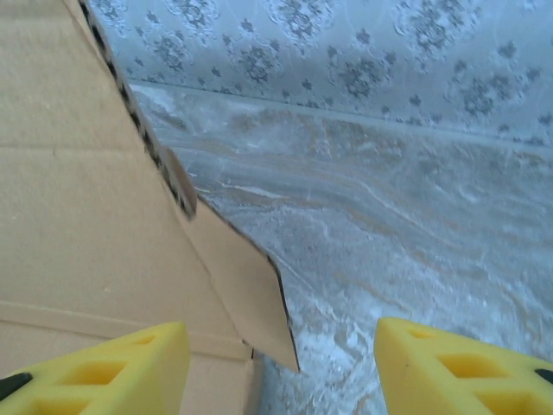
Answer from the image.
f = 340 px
Input: Find the depth of the point at [196, 129].
A) 387 mm
B) 143 mm
C) 236 mm
Output: A
Input: The point at [513, 248] or the point at [447, 142], farther from camera?
A) the point at [513, 248]
B) the point at [447, 142]
Output: B
Input: I need to know: is the point at [199, 102] nearer the camera than the point at [464, 137] is?
A) Yes
B) No
Output: B
Input: Give me the difference in range between the point at [371, 301] and the point at [479, 347], the first being farther.
A) 197 mm
B) 48 mm
C) 77 mm
D) 123 mm
Output: A
Input: Kindly provide the distance between the point at [464, 137] and the point at [196, 129].
A) 479 mm
B) 284 mm
Output: B
